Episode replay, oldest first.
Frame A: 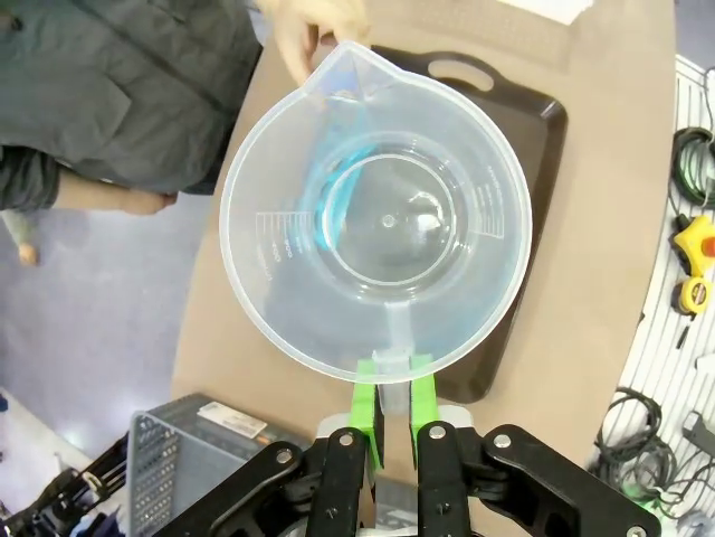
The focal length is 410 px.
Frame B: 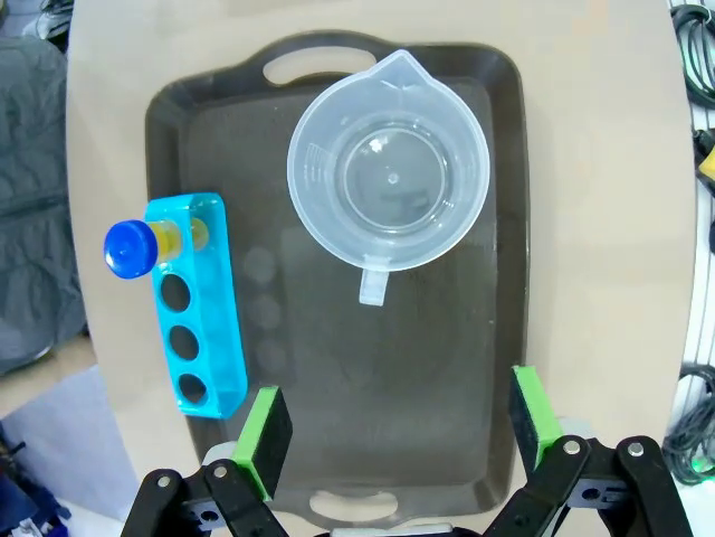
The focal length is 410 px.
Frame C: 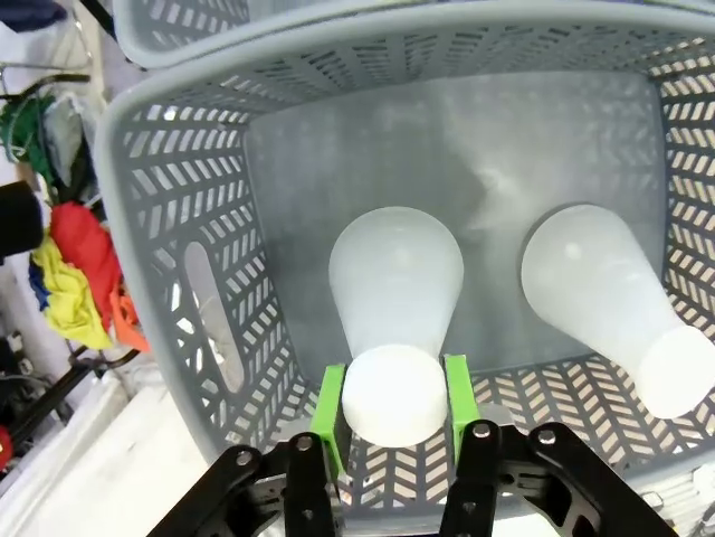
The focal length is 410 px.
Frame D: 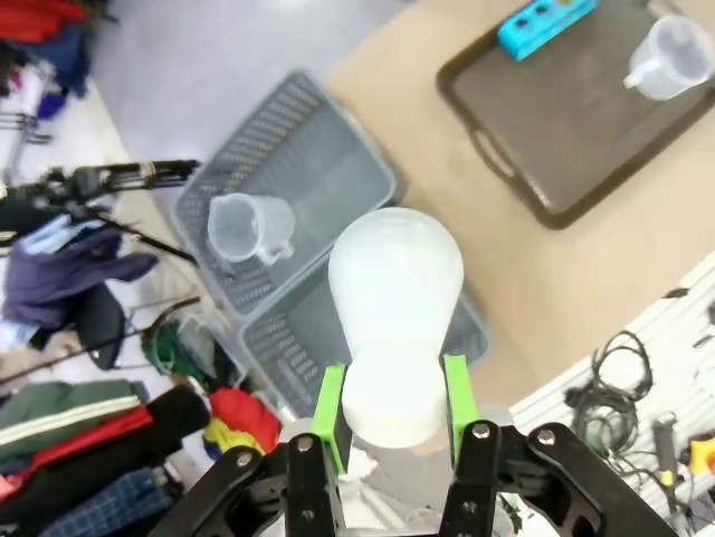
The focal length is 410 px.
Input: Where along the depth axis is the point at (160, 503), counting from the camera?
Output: About 1.10 m.
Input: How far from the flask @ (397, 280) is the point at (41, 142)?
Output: About 3.22 m.
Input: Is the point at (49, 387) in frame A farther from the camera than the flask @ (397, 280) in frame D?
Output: Yes.
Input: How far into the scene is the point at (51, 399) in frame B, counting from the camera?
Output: About 1.56 m.
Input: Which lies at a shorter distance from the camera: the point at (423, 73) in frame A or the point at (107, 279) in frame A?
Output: The point at (423, 73) in frame A.
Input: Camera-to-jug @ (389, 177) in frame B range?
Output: About 0.29 m.
